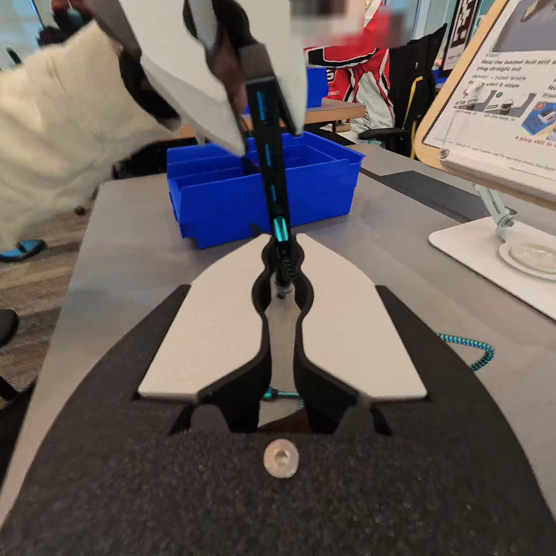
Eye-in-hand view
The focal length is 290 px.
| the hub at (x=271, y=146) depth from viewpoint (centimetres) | 11 |
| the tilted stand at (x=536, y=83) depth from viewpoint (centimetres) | 27 |
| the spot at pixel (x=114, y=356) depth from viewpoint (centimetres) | 7 |
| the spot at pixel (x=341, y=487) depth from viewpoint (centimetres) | 5 |
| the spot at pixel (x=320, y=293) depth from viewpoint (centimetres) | 9 |
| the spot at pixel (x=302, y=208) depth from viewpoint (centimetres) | 45 |
